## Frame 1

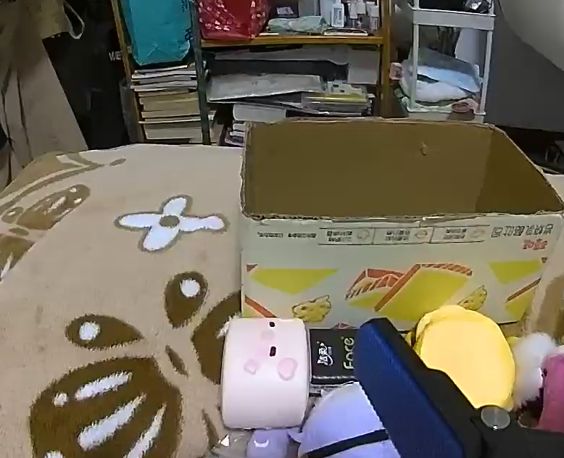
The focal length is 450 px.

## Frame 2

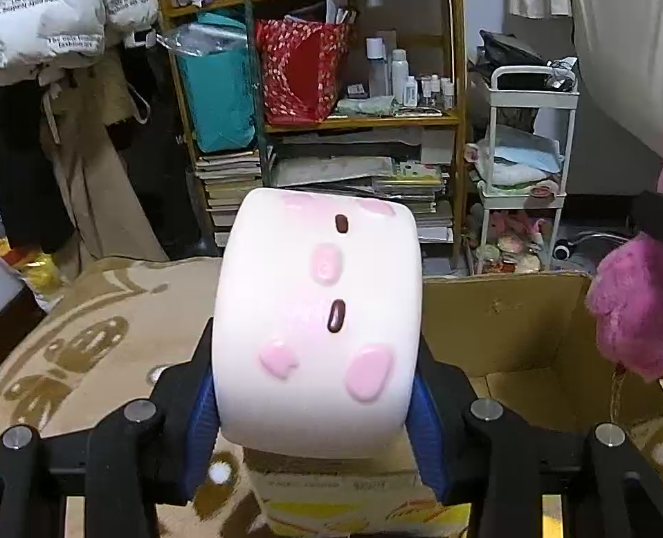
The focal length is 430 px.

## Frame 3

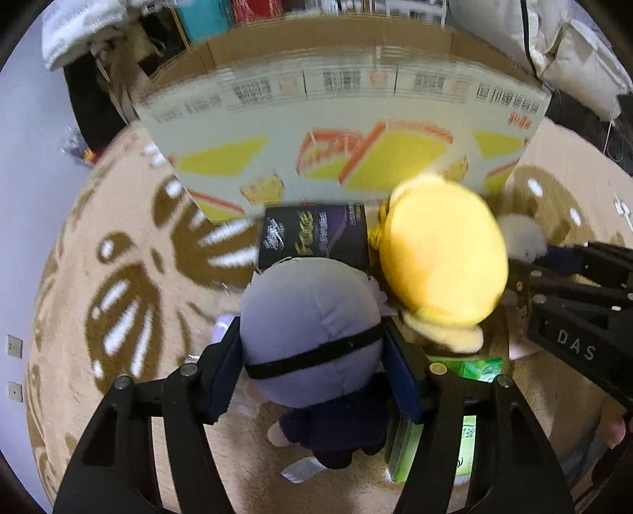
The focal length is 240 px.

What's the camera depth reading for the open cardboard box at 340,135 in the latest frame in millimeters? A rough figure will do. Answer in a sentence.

Its depth is about 112 mm.

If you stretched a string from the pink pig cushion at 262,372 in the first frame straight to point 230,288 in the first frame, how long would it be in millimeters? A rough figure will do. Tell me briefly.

Somewhere around 131 mm.

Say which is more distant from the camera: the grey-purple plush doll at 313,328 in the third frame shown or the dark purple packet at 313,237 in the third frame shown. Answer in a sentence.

The dark purple packet is more distant.

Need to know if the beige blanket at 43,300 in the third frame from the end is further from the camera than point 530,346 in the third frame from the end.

yes

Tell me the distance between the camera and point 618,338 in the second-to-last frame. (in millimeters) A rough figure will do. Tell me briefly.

Somewhere near 159 mm.

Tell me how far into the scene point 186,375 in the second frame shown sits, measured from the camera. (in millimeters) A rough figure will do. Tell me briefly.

About 90 mm from the camera.

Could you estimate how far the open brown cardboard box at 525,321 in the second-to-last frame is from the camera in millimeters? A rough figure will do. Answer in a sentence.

It's about 319 mm away.

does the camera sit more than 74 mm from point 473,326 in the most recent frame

yes

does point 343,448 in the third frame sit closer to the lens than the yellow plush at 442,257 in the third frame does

yes

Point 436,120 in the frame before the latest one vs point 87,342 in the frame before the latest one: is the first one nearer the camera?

no

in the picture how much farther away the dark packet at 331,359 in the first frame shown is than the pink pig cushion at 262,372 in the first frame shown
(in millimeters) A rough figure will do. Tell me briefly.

Estimated 41 mm.

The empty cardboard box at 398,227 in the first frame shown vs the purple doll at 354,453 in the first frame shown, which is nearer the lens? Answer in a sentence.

The closer one is the purple doll.

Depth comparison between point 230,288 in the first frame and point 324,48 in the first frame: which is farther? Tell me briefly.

Probably point 324,48 in the first frame.

